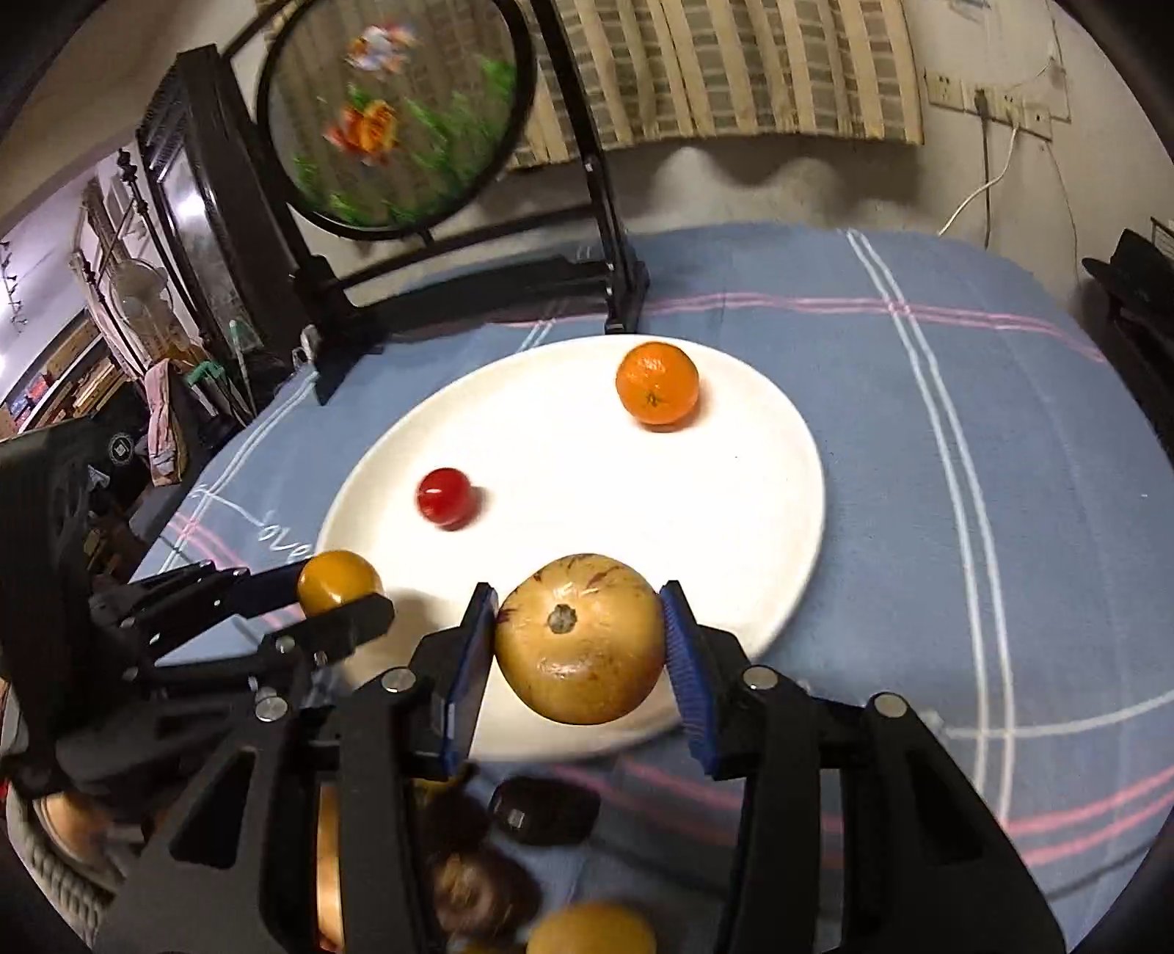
First claim: the orange at <658, 385> is closer to the camera than the yellow fruit at <580, 630>. Second claim: the yellow fruit at <580, 630> is closer to the camera than the orange at <658, 385>. Which should be rejected, the first claim or the second claim? Answer: The first claim.
If the yellow fruit at <580, 630> and the orange at <658, 385> were towed in a line straight toward the camera, would the orange at <658, 385> be in front? Answer: No.
